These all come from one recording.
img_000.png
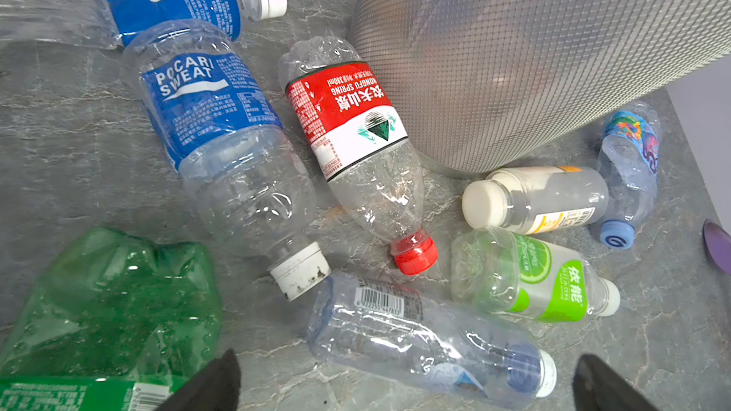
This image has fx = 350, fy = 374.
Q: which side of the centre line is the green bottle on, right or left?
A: right
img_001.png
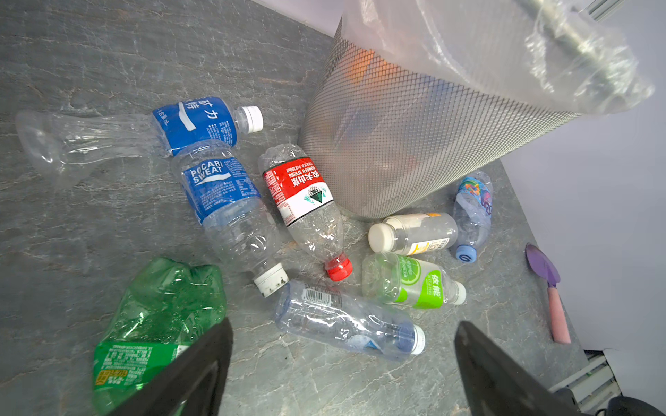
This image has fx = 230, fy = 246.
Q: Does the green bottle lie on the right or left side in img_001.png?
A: left
